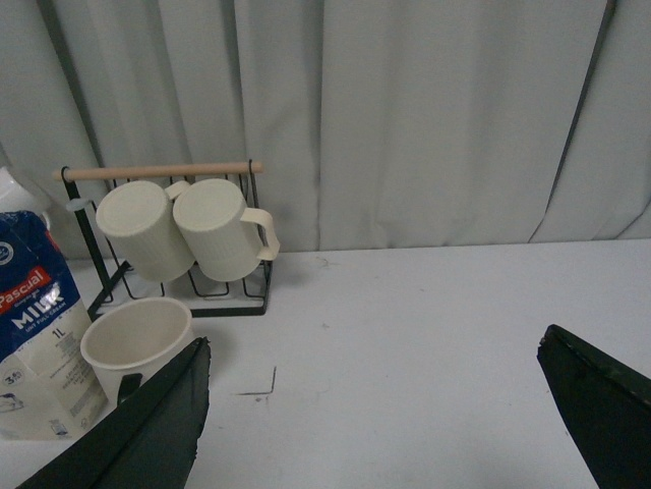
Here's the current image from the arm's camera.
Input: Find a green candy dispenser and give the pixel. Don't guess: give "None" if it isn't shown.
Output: None
Input: Where in the image can you see any cup? Don't guess: give "None" if it isn't shown.
Output: [137, 336]
Input: What's the distance from my viewpoint to the milk? Answer in a sentence. Don't guess: give "None" if it isn't shown.
Output: Along the camera's viewing axis, the milk is 320 millimetres out.
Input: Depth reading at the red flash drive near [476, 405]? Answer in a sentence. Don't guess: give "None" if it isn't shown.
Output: None
